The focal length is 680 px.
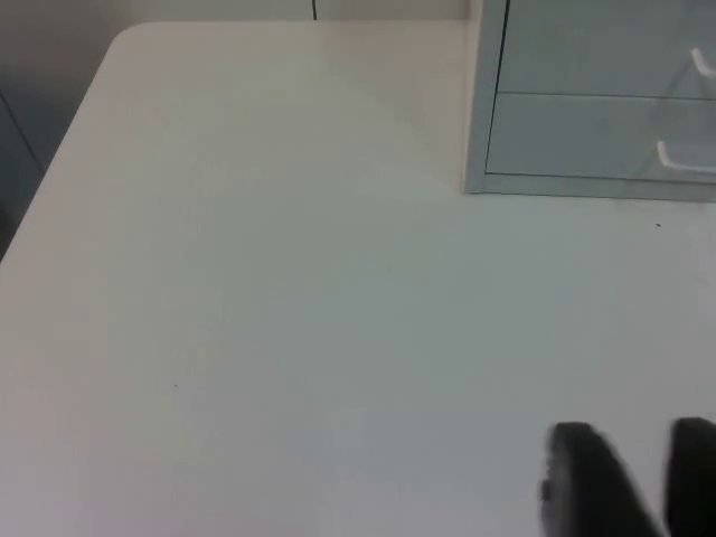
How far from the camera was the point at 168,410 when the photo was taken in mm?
445

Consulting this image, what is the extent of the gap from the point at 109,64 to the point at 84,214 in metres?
0.221

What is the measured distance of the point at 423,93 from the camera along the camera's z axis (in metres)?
0.659

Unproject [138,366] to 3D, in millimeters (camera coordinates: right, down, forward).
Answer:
(-152, 58, 468)

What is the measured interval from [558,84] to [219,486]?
0.345 meters

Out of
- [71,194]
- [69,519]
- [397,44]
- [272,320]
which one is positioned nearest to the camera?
[69,519]

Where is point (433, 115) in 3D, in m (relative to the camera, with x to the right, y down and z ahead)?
(0.066, -0.153, 0.636)

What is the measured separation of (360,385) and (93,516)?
0.176 meters

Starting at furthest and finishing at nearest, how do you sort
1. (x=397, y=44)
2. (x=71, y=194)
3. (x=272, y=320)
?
(x=397, y=44) > (x=71, y=194) > (x=272, y=320)

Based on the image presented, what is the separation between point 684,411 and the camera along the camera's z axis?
43.3 cm

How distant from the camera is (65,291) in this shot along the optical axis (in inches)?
20.16

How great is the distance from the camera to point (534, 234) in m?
0.535

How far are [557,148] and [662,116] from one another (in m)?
0.074

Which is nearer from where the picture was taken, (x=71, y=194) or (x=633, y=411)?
(x=633, y=411)

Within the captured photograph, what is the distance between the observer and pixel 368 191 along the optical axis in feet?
1.879

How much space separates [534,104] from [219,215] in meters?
0.259

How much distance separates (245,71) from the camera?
0.693 meters

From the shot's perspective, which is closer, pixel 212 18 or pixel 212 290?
pixel 212 290

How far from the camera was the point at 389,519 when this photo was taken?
394mm

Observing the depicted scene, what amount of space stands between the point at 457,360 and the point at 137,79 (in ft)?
1.458

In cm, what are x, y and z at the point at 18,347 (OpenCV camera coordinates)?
(-23.9, 4.6, 48.0)

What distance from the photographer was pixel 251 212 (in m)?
0.561

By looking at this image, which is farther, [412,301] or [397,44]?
[397,44]
